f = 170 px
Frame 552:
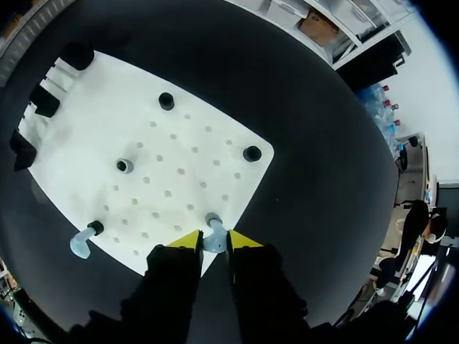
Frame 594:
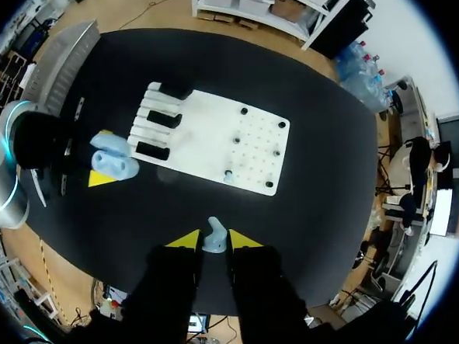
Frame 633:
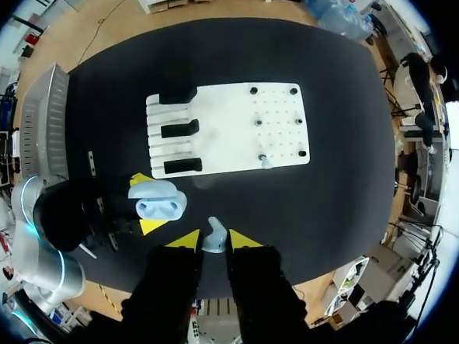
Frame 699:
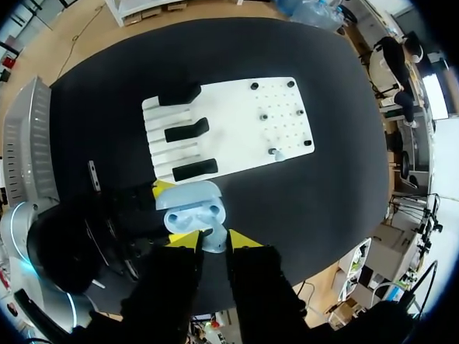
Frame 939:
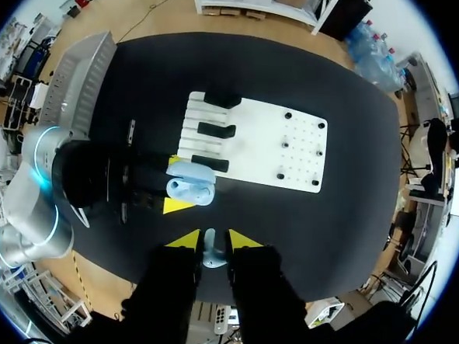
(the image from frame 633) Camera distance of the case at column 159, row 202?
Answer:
The camera is 5.6 inches from the case at column 159, row 202.
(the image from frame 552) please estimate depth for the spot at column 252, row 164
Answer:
It's about 5.3 inches away.
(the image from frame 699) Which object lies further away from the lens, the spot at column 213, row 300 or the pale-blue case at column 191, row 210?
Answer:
The spot at column 213, row 300 is further.
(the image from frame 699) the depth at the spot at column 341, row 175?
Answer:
Around 12.7 inches.
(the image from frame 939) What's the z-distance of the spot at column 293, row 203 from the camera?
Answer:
Estimated at 12.3 inches.
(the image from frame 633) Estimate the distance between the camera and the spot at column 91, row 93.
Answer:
Roughly 9.7 inches from the viewpoint.
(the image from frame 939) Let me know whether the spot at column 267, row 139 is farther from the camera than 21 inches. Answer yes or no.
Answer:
no
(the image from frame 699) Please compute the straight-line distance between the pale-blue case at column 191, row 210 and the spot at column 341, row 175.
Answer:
That's roughly 14.1 inches.
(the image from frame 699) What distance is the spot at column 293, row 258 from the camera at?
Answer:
Close to 12.3 inches.
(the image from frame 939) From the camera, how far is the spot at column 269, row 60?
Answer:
11.9 inches, roughly.
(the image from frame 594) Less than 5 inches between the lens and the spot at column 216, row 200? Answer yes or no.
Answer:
no
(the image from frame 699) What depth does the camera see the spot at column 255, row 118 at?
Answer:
The spot at column 255, row 118 sits about 10.6 inches away.
